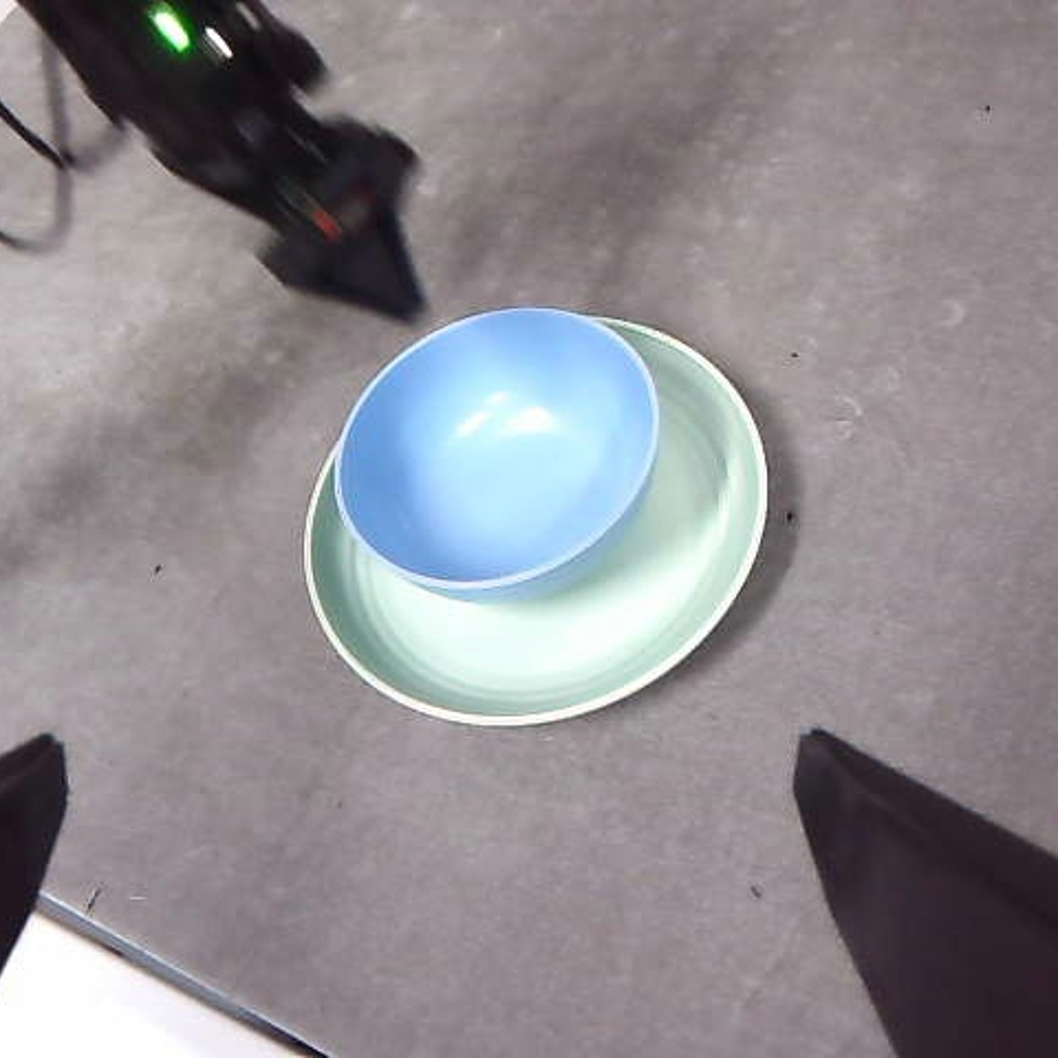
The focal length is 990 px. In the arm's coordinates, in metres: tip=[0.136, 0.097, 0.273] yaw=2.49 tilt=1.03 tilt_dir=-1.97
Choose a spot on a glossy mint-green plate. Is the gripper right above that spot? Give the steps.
Glossy mint-green plate: pixel (556, 655)
Where the gripper would land: (726, 1048)
Error right in the image ~ -0.043 m
Error up in the image ~ 0.142 m
Image right, in the arm's axes = (cos(yaw), sin(yaw)) = (cos(2.49), sin(2.49)) = (-0.795, 0.606)
Image up, in the arm's axes = (-sin(yaw), cos(yaw)) = (-0.606, -0.795)
Move = error right * image right + error up * image up = -0.043 * (-0.795, 0.606) + 0.142 * (-0.606, -0.795) = (-0.052, -0.139) m
Goal = tip + move = (0.136, 0.097) + (-0.052, -0.139) = (0.084, -0.042) m
Distance to move = sqrt((-0.052)**2 + (-0.139)**2) = 0.148 m
Lined up (within 0.02 m)? 0.148 >= 0.02, so no
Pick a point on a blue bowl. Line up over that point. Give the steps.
Blue bowl: pixel (497, 450)
Where the gripper would land: (726, 1048)
Error right in the image ~ -0.063 m
Error up in the image ~ 0.250 m
Image right, in the arm's axes = (cos(yaw), sin(yaw)) = (cos(2.49), sin(2.49)) = (-0.795, 0.606)
Image up, in the arm's axes = (-sin(yaw), cos(yaw)) = (-0.606, -0.795)
Move = error right * image right + error up * image up = -0.063 * (-0.795, 0.606) + 0.250 * (-0.606, -0.795) = (-0.101, -0.237) m
Goal = tip + move = (0.136, 0.097) + (-0.101, -0.237) = (0.035, -0.140) m
Distance to move = sqrt((-0.101)**2 + (-0.237)**2) = 0.258 m
Lined up already (within 0.02 m)? 0.258 >= 0.02, so no
